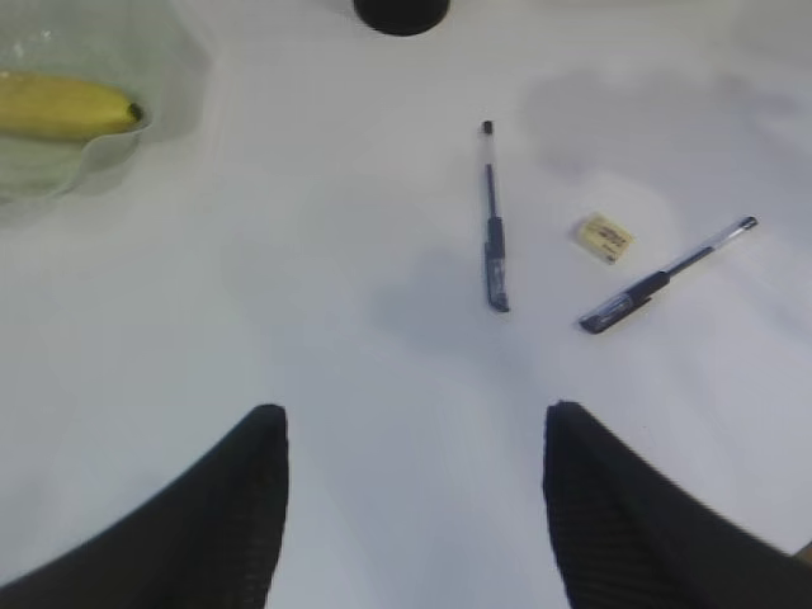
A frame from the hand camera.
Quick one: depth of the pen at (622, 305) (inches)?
15.8in.
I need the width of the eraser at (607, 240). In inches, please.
1.3in.
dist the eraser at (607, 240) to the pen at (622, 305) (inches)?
1.8in.
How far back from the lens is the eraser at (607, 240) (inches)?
16.5in.
